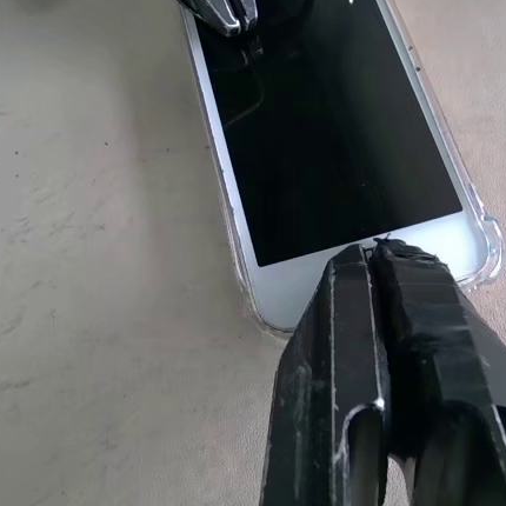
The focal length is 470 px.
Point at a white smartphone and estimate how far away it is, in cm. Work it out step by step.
Pixel: (337, 155)
Endpoints: (213, 150), (432, 96)
Size in pixels = √((432 − 213)² + (150 − 96)²) = 226 px
Actual size ≈ 5.6 cm
Depth = focal length × actual size ÷ size in pixels = 470 × 5.6 ÷ 226 = 11.6 cm
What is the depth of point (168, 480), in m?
0.097
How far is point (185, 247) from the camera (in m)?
0.112
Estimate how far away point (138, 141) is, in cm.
12.2
